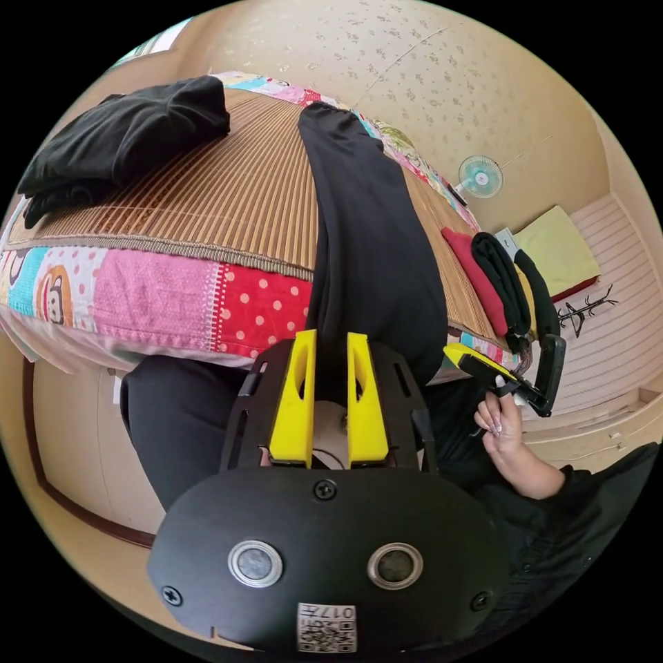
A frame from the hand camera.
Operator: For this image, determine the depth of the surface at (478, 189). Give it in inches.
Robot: 43.4 inches
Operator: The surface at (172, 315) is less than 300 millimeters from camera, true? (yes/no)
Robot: yes
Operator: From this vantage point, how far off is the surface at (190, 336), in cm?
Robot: 16.0 centimeters
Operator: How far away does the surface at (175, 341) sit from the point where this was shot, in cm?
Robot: 15.5 centimeters
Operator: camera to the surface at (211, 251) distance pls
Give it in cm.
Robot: 15.6 centimeters
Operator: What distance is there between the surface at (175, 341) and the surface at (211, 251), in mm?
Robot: 95 millimeters
